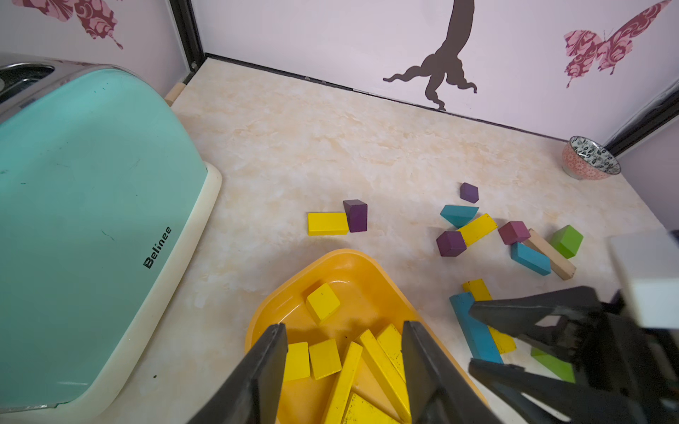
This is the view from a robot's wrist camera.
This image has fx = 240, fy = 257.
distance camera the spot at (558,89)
0.632 metres

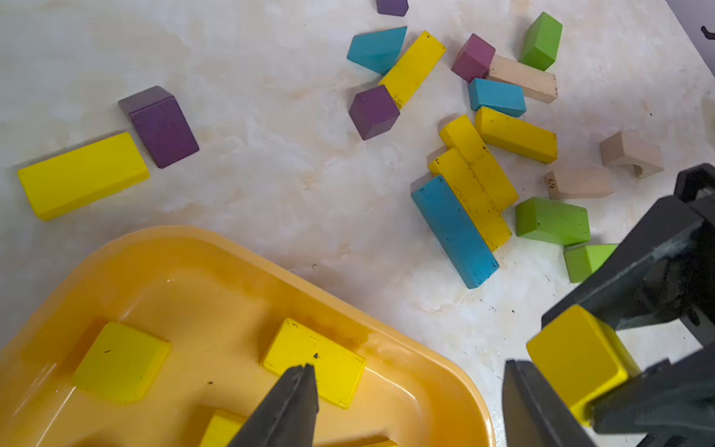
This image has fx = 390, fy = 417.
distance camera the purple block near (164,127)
0.280 metres

